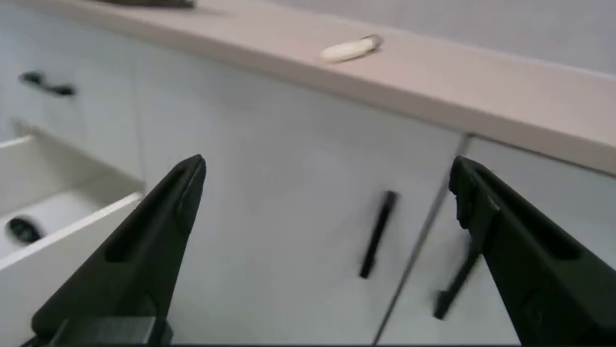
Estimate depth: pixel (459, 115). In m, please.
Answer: The depth of pixel (459, 115) is 0.245 m.
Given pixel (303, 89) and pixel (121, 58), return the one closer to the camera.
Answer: Between pixel (121, 58) and pixel (303, 89), the nearer to the camera turns out to be pixel (303, 89).
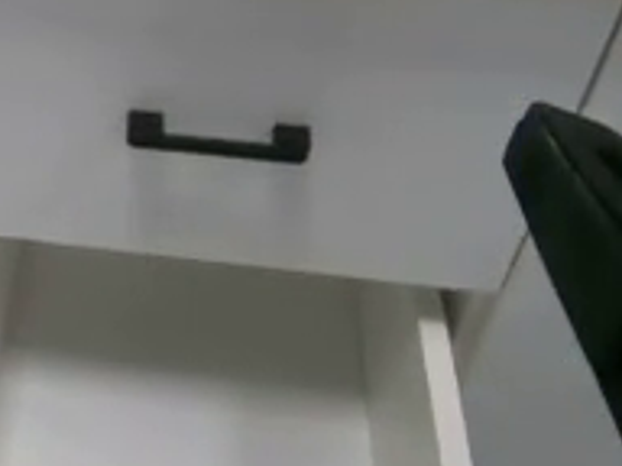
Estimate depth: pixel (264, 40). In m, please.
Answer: The depth of pixel (264, 40) is 0.580 m.
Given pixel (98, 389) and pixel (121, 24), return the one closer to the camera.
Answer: Between pixel (121, 24) and pixel (98, 389), the nearer to the camera turns out to be pixel (121, 24).
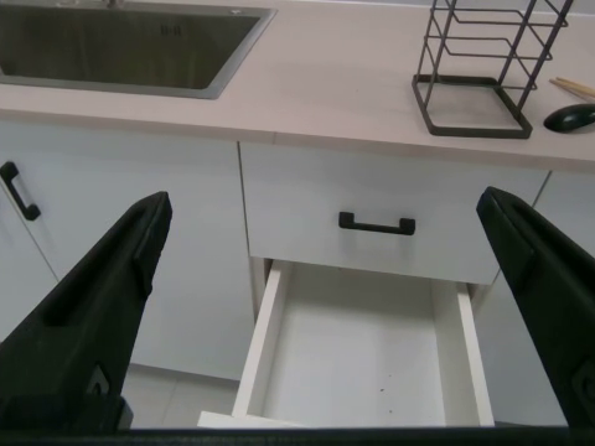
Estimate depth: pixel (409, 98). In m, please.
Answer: The depth of pixel (409, 98) is 0.558 m.
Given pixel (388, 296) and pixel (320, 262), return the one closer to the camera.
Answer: Between pixel (320, 262) and pixel (388, 296), the nearer to the camera turns out to be pixel (320, 262).
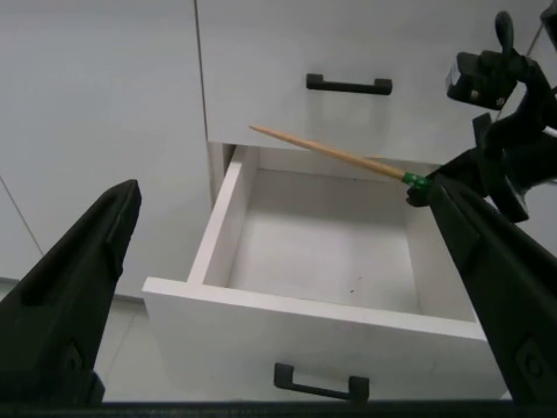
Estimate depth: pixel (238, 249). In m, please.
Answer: The depth of pixel (238, 249) is 0.630 m.
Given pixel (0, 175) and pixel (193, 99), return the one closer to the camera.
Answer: Between pixel (193, 99) and pixel (0, 175), the nearer to the camera turns out to be pixel (193, 99).
